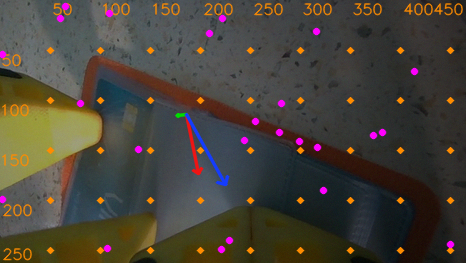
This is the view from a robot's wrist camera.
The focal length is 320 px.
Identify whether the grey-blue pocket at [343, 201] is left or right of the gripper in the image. Right.
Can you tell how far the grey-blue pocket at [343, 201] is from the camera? Around 8.6 centimetres.
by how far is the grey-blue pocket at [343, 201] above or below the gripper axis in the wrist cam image Up 1.1 centimetres.
